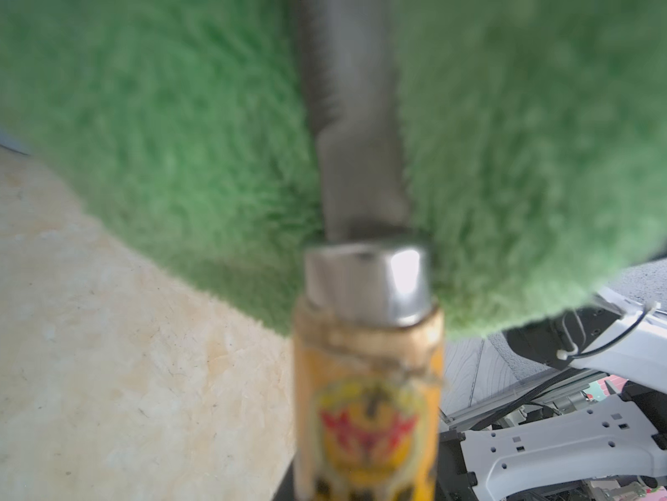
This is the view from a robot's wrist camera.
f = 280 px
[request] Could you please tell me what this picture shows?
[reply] It shows a close-up of a tool with a metal blade and a wooden handle, against a fuzzy green item.
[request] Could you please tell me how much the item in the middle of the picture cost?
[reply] I'm sorry, but I can't tell its price from the photo.
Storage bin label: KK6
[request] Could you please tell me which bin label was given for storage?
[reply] The storage bin label is KK6.
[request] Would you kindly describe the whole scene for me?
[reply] A bladed tool with a shiny metal collar and a yellow-labelled wooden handle is in the middle, very close to the camera. Fuzzy green material fills the top of the view, with a beige surface at the lower left. At the lower right there are white and dark mechanical-looking parts and some cables.
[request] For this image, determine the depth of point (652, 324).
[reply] 20.9 cm
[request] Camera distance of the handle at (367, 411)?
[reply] 5.1 cm
